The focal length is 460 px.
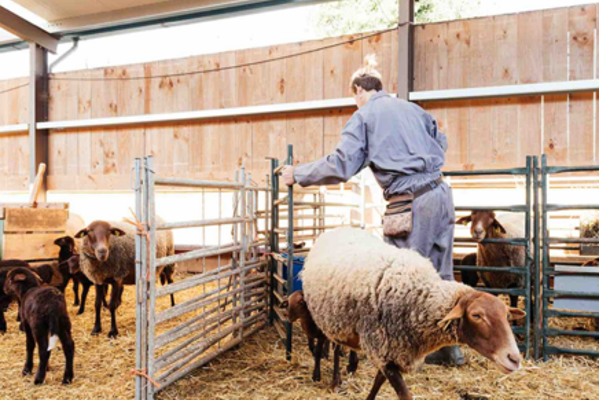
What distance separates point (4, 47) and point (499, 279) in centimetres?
1104

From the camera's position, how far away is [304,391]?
10.7 ft

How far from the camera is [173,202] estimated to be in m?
9.21

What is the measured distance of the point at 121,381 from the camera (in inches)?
140

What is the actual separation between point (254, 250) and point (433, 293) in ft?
9.16

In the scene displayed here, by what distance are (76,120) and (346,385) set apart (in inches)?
327

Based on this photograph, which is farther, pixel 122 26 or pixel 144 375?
pixel 122 26

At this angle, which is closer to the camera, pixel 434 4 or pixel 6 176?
pixel 434 4

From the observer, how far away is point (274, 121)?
310 inches

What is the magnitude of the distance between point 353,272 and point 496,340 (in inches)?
35.4

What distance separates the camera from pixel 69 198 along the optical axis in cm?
1002

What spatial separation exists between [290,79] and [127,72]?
11.1ft

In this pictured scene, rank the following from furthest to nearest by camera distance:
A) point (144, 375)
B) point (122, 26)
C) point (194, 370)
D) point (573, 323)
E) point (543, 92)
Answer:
point (122, 26)
point (543, 92)
point (573, 323)
point (194, 370)
point (144, 375)

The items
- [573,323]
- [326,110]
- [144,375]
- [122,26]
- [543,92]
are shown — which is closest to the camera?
[144,375]

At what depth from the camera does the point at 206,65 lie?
8.46 metres

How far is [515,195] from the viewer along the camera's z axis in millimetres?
7079

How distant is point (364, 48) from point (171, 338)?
543 cm

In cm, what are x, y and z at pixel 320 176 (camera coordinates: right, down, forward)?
(15, -16, 323)

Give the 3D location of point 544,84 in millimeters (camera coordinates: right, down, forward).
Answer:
(3225, -1518, 5878)

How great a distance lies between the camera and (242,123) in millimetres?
8107

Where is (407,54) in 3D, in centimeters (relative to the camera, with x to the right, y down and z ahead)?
(157, -211, 665)

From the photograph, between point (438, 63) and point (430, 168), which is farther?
point (438, 63)

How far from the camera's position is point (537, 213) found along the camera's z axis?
3888 millimetres
